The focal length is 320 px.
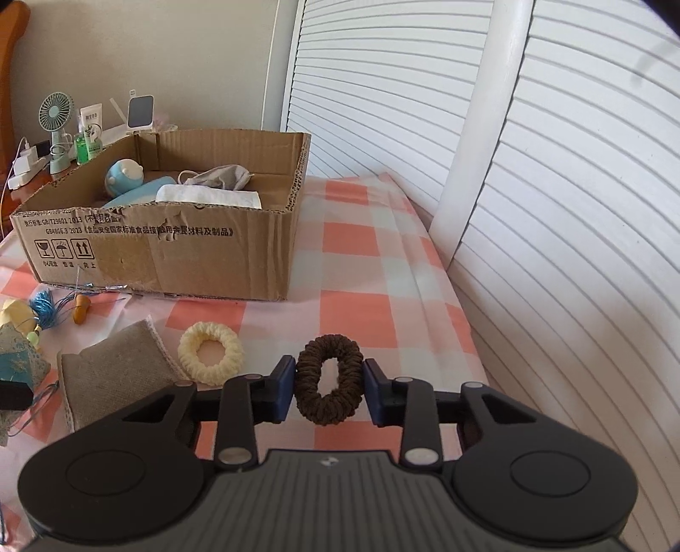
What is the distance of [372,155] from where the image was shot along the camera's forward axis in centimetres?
53.4

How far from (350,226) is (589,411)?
1.041 feet

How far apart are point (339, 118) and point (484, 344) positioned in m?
0.54

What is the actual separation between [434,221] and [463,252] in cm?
5.8

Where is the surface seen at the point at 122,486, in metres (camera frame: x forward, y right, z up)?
(0.040, -0.039, -0.036)

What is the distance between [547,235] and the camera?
240mm

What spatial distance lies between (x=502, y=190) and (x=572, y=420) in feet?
0.80

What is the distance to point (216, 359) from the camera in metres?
0.19

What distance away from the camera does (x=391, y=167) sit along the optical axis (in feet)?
1.62

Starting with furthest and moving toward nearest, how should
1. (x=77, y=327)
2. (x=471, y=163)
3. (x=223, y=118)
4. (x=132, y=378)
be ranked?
(x=223, y=118) > (x=471, y=163) > (x=77, y=327) > (x=132, y=378)

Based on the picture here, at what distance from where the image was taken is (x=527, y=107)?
0.22m

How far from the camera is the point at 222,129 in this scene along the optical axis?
0.36 metres

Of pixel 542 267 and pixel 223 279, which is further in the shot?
pixel 542 267

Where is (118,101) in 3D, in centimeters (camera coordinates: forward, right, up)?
(64.7, -63.7, 56.3)

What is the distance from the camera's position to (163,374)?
0.549 ft

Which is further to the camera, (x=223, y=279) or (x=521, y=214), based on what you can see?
(x=521, y=214)

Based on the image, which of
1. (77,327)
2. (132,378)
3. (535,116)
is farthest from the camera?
(535,116)

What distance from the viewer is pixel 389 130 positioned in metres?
0.47

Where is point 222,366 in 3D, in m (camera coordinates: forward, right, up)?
(0.179, -0.067, -0.045)

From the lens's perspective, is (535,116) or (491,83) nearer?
(535,116)

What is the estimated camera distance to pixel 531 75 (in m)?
0.20

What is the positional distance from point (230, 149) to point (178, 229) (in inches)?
9.79
